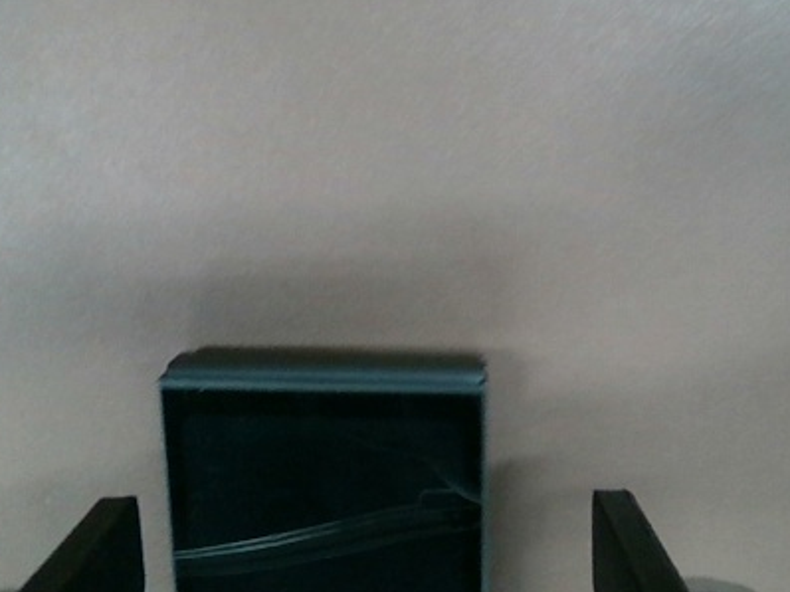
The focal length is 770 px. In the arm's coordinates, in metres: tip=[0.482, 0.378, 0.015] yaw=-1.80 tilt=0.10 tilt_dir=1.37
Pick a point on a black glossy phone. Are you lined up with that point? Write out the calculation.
Black glossy phone: at (323, 515)
Spot straight below the gripper: (368, 507)
Error right in the image ≈ -0.010 m
Error up in the image ≈ -0.002 m
Image right, in the arm's axes = (cos(yaw), sin(yaw)) = (cos(-1.80), sin(-1.80)) = (-0.227, -0.974)
Image up, in the arm's axes = (-sin(yaw), cos(yaw)) = (0.974, -0.227)
Move = error right × image right + error up × image up = -0.010 × (-0.227, -0.974) + (-0.002) × (0.974, -0.227) = (0.000, 0.010) m
New position = tip + move = (0.482, 0.378) + (0.000, 0.010) = (0.482, 0.388) m
Distance to move = √(0.000² + 0.010²) = 0.010 m
Lined up (within 0.02 m)? 0.010 < 0.02, so yes
